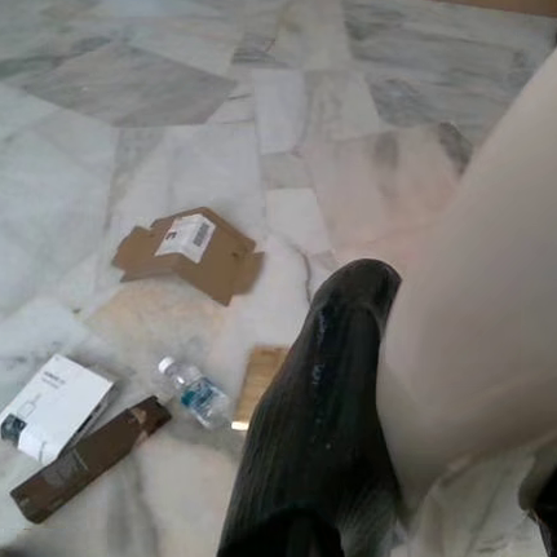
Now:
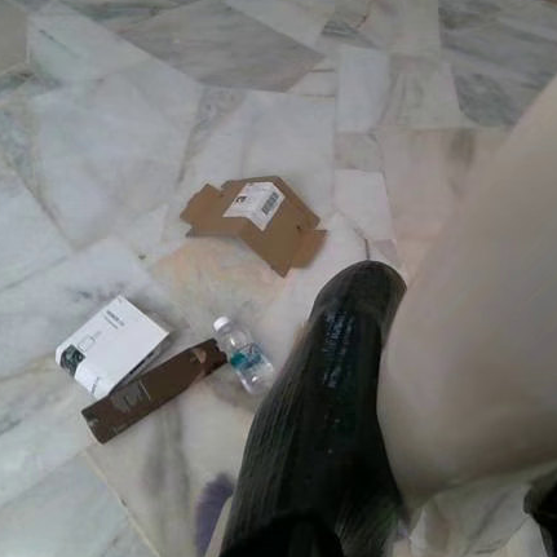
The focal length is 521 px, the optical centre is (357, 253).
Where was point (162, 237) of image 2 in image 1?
[95, 287]
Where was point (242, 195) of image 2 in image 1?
[172, 232]
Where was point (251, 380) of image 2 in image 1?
[206, 415]
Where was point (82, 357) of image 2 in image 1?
[23, 424]
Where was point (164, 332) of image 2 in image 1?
[109, 383]
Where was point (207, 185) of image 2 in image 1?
[135, 227]
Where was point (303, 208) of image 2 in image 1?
[236, 235]
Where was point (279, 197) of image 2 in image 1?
[210, 227]
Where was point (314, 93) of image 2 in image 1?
[233, 120]
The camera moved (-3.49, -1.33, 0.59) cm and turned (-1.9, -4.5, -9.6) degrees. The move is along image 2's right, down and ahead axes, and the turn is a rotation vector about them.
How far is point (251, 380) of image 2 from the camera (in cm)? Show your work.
Same point in image 1: (206, 415)
Lens distortion: small
Corrected for the turn = (206, 415) rotated by (1.9, 4.5, 9.6) degrees = (228, 370)
Shift in x = 228 - 251 = -23 px
Pixels from centre = 228 - 357 = -129 px
Depth = (focal length × move right - pixels from centre × move ahead) / shift = (521 × (-3.49) - (-129) × 0.59) / (-23) = (-1818.29 - (-76.11)) / (-23) = -1742.18 / (-23) = 75.7 cm
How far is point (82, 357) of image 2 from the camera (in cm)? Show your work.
Same point in image 1: (23, 424)
Lens distortion: small
Corrected for the turn = (23, 424) rotated by (1.9, 4.5, 9.6) degrees = (60, 346)
Shift in x = 60 - 82 = -22 px
Pixels from centre = 60 - 357 = -297 px
Depth = (focal length × move right - pixels from centre × move ahead) / shift = (521 × (-3.49) - (-297) × 0.59) / (-22) = (-1818.29 - (-175.23)) / (-22) = -1643.06 / (-22) = 74.7 cm
